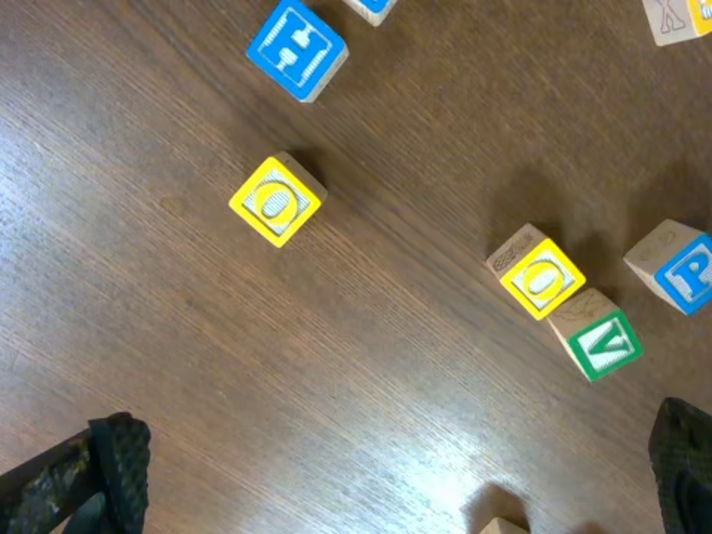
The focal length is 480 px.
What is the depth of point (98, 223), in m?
0.246
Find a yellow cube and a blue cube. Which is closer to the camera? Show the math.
Yellow cube: at (540, 276), depth ≈ 22.5 cm
Blue cube: at (297, 51), depth ≈ 19.4 cm
Compare the depths: 19.4 < 22.5
Closer: blue cube
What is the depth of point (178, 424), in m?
0.284
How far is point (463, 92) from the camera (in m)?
0.228
